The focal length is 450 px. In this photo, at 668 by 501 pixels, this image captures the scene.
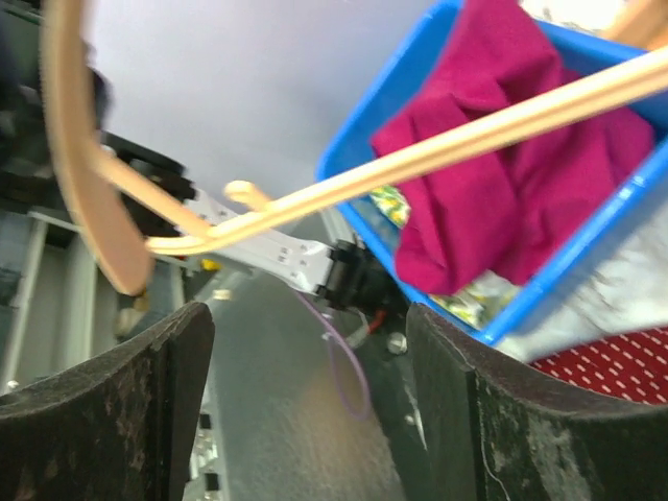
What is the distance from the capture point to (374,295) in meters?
0.633

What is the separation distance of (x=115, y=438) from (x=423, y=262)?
41.4cm

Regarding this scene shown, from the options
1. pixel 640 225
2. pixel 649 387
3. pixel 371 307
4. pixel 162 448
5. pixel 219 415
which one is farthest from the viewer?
pixel 219 415

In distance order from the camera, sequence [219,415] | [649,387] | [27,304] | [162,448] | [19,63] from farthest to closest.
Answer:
[27,304] > [219,415] > [649,387] > [19,63] > [162,448]

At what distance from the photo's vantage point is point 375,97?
25.56 inches

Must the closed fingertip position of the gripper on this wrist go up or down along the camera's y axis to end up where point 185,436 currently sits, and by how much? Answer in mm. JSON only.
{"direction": "down", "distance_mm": 29}

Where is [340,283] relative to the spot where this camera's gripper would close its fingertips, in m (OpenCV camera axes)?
(0.017, 0.022, 0.423)

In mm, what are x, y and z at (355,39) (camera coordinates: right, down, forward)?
(32, -319, 683)

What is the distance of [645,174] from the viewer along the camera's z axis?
1.185 feet

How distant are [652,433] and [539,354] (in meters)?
0.498

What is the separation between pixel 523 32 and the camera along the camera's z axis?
43.3cm

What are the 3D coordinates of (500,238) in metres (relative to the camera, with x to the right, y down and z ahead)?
(0.160, -0.011, 0.438)

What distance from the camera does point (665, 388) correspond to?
1.233 feet

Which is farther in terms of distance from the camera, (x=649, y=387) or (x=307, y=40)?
(x=307, y=40)

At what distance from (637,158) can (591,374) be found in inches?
8.03

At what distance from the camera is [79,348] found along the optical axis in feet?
6.842

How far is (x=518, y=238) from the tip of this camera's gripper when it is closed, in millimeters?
353

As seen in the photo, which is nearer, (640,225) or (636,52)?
(636,52)

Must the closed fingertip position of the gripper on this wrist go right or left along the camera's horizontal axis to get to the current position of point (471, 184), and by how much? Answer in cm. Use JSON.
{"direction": "right", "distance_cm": 13.8}

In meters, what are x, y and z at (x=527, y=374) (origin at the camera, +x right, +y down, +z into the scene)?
(0.037, 0.024, 0.086)

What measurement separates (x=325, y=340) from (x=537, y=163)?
43.2cm

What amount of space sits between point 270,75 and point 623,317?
1.836ft

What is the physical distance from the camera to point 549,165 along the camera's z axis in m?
0.439

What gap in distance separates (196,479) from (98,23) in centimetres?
76.3

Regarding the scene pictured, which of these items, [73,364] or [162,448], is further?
[73,364]

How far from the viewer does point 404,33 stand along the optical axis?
27.49 inches

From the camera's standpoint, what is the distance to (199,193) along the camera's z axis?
454 millimetres
